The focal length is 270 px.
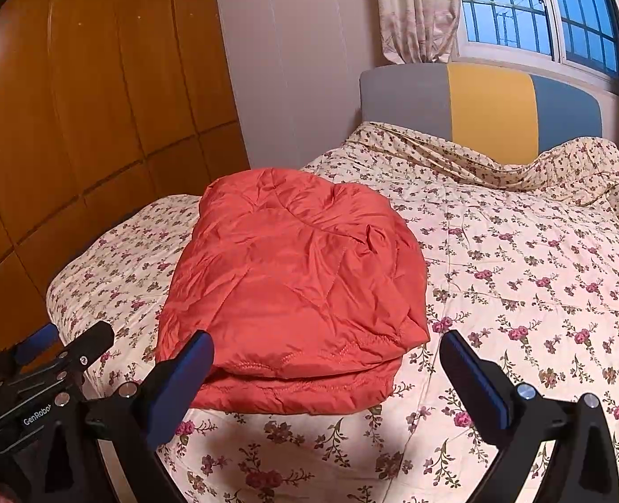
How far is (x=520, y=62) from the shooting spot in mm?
811

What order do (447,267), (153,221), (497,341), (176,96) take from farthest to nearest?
(176,96) → (153,221) → (447,267) → (497,341)

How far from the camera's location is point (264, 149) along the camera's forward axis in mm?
1750

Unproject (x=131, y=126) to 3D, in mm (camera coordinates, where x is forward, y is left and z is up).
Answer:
(1006, 858, 596)

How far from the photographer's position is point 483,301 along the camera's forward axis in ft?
0.956

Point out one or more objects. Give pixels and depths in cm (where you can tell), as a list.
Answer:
- barred window [538,8]
- padded headboard [480,106]: 81.2 cm

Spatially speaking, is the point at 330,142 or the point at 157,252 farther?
the point at 330,142

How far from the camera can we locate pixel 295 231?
265mm

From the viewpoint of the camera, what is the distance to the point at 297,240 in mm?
253

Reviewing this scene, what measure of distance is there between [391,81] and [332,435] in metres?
1.206

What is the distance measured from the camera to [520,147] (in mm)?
781

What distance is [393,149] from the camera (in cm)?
101.4

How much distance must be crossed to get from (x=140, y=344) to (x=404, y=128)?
110.1 cm

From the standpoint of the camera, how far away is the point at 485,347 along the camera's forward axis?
237 mm

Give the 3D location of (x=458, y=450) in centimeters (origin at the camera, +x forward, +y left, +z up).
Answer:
(15.3, -11.9, -16.2)

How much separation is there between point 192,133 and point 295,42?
790 millimetres

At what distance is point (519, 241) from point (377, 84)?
3.080 feet

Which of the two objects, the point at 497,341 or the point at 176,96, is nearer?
the point at 497,341
